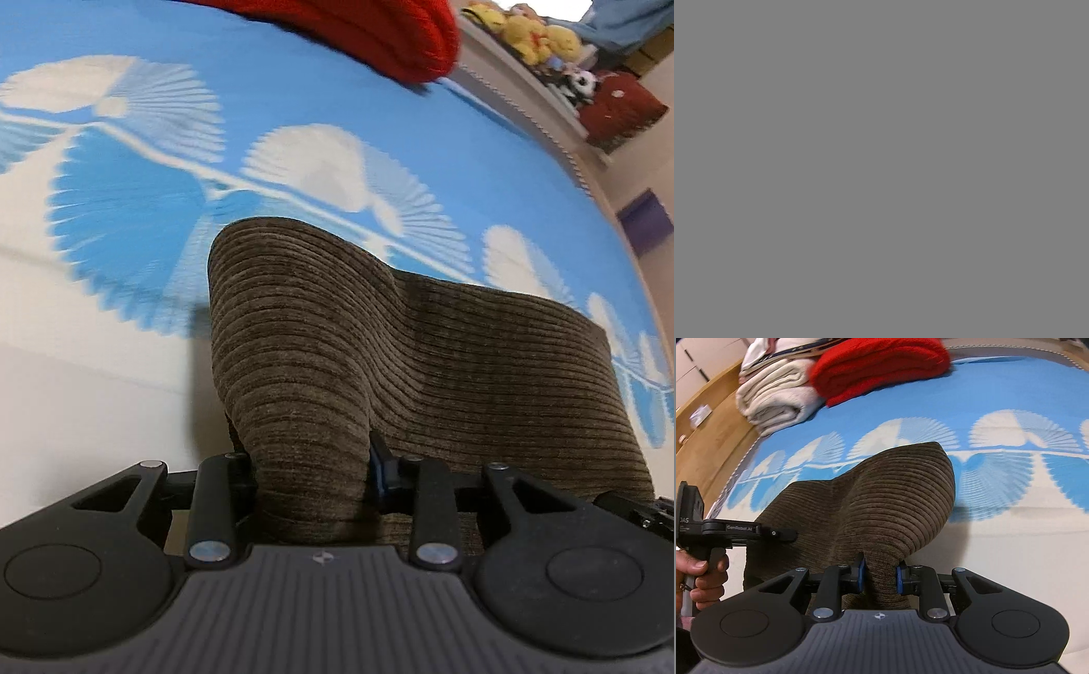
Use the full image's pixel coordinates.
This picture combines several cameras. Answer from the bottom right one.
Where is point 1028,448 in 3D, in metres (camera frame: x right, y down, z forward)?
(0.319, -0.135, 0.315)

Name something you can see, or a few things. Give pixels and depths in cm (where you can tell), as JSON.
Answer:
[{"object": "red folded blanket", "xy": [879, 366], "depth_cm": 59.8}, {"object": "cream blanket", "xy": [777, 398], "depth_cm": 75.3}, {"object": "pants", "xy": [882, 498]}]

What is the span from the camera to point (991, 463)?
0.34 m

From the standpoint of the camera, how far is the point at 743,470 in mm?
886

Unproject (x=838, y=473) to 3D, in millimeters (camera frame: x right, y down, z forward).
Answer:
(-116, -98, 496)

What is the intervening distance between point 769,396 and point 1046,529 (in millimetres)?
1194

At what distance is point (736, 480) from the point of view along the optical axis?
0.87 metres

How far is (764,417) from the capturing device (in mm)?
910

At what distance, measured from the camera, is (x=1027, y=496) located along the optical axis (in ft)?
0.89

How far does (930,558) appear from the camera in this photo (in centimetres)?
28.8

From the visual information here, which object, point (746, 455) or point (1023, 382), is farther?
point (746, 455)

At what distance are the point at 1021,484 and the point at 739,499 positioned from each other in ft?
3.27

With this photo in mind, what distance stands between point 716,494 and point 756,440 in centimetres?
46.9

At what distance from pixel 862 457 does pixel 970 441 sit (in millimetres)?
273

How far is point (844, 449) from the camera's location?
1.805 feet

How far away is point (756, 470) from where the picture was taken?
0.80m

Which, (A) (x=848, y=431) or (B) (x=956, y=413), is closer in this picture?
(B) (x=956, y=413)
